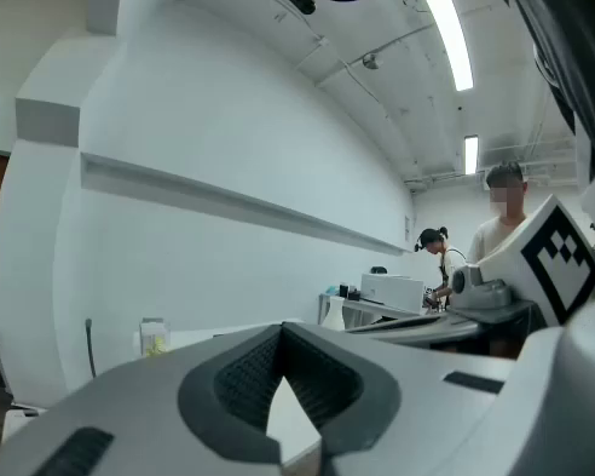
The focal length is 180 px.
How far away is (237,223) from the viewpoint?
1.22 metres

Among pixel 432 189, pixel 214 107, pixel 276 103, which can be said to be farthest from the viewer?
pixel 432 189

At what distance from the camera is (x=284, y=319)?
59.97 inches

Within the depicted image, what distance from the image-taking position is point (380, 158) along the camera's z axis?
2.82 metres

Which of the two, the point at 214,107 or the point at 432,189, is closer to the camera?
the point at 214,107

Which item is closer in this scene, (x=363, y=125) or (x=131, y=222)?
(x=131, y=222)

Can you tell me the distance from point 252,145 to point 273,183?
0.31 metres

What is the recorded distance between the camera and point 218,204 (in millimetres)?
1123

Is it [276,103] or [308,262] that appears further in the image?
[308,262]

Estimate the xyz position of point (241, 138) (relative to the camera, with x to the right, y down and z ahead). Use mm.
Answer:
(-371, -670, 1093)

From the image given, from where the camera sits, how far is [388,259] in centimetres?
318.4

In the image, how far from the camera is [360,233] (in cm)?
220.7

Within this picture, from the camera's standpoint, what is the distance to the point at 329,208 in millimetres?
1754

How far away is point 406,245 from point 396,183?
4.590 ft

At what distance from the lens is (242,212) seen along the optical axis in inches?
49.01

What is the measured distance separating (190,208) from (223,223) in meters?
0.23

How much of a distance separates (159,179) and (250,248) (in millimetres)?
761

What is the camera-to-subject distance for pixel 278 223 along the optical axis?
1469mm

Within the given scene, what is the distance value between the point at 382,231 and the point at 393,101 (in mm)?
1920

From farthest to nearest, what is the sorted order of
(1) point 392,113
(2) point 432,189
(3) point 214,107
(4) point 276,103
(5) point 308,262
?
(2) point 432,189 → (1) point 392,113 → (5) point 308,262 → (4) point 276,103 → (3) point 214,107

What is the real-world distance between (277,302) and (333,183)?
1261mm

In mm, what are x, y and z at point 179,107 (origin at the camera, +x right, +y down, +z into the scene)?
(-677, -769, 795)

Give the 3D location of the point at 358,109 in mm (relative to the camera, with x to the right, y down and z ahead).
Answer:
(832, -1681, 2061)
